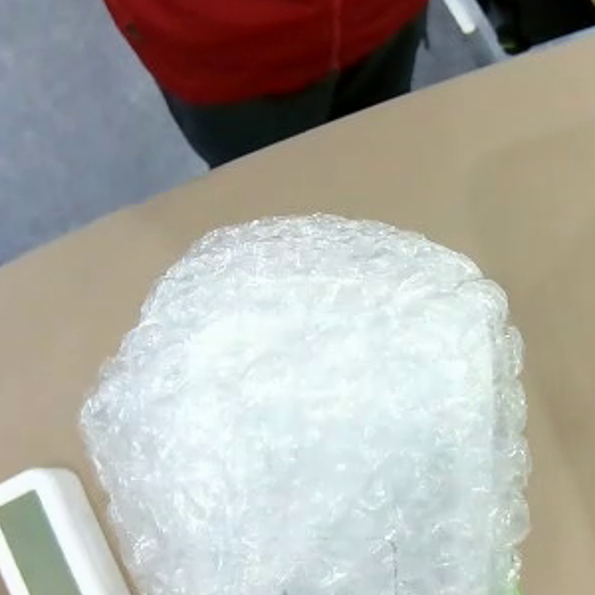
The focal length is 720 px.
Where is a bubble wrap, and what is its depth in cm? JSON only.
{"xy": [304, 421], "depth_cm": 9.7}
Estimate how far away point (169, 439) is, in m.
0.100
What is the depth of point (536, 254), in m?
0.509
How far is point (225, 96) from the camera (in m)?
0.685
